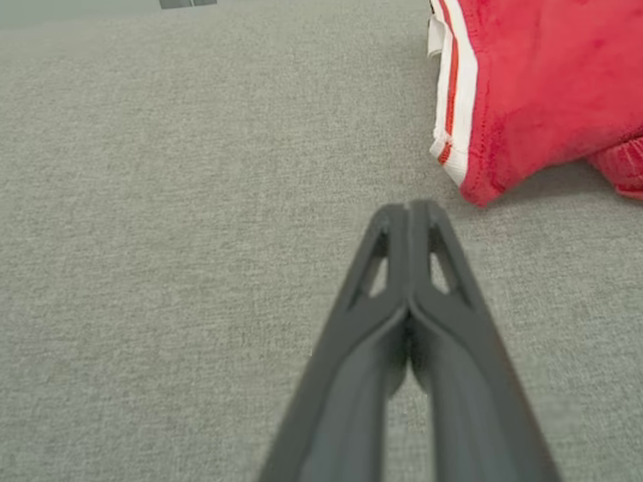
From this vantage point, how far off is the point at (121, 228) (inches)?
I'd say 10.3 in.
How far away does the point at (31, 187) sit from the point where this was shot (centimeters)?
The camera is 29.1 cm from the point at (31, 187).
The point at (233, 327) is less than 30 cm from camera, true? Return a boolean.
true
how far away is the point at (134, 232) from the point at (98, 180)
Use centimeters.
They're about 4.5 cm apart.
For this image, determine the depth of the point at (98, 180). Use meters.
Close to 0.288 m.
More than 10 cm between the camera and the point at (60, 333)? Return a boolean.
true
